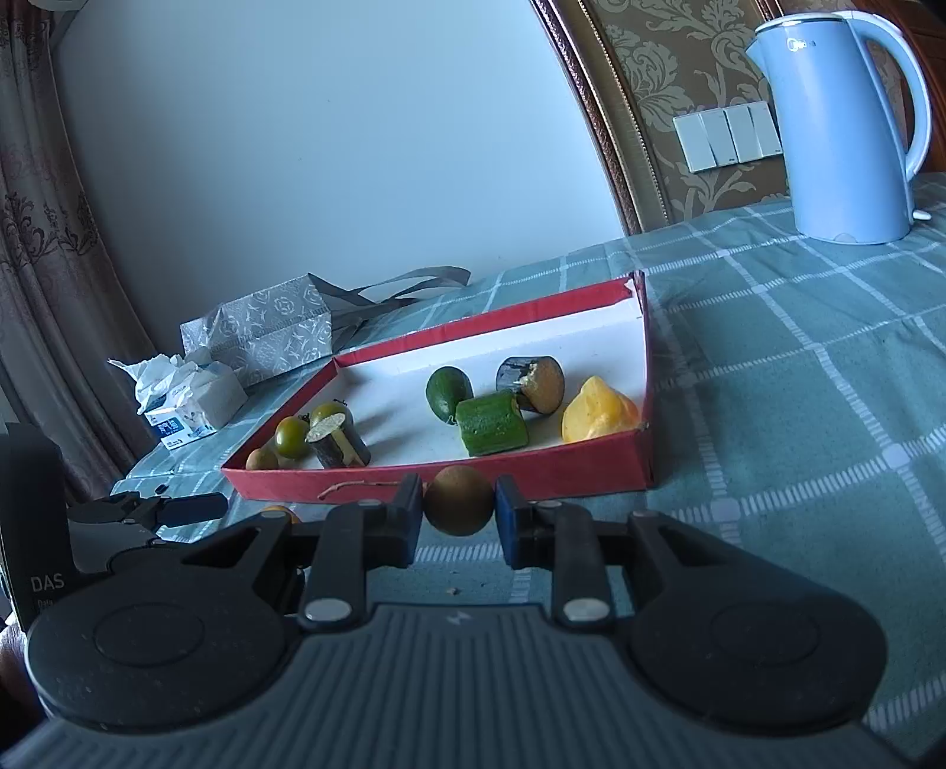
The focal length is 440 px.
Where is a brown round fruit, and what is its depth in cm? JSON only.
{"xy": [458, 500], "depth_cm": 12.2}
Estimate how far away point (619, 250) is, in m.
0.513
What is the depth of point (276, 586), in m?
0.069
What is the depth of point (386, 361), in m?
0.429
